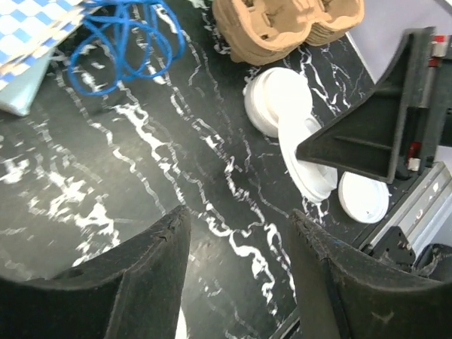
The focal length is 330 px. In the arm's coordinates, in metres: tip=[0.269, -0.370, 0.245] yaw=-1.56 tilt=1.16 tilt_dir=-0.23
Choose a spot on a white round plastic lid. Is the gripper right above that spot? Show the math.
White round plastic lid: pixel (278, 95)
Spot straight below the gripper: (137, 232)
Offset right in the image ~ 0.153 m
Offset up in the image ~ 0.174 m
Image right, in the arm's axes = (cos(yaw), sin(yaw)) = (cos(-1.56), sin(-1.56)) = (0.011, -1.000)
Image up, in the arm's axes = (-sin(yaw), cos(yaw)) = (1.000, 0.011)
Move = offset right * image right + offset up * image up = 0.153 * (0.011, -1.000) + 0.174 * (1.000, 0.011) = (0.176, -0.151) m
New position = tip + move = (0.269, -0.370) + (0.176, -0.151) = (0.445, -0.521) m
Distance to move = sqrt(0.176**2 + (-0.151)**2) = 0.232 m
Lined up (within 0.02 m)? 0.232 >= 0.02, so no
